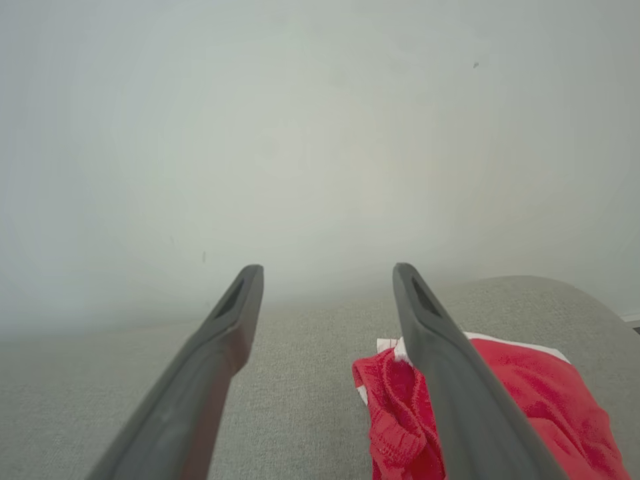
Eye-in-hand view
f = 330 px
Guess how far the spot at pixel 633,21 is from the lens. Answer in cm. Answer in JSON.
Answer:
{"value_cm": 31.7}
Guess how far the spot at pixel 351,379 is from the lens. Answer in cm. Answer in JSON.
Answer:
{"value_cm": 23.3}
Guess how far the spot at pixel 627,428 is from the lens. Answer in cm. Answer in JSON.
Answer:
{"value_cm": 19.8}
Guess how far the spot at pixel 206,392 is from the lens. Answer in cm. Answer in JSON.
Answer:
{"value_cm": 7.0}
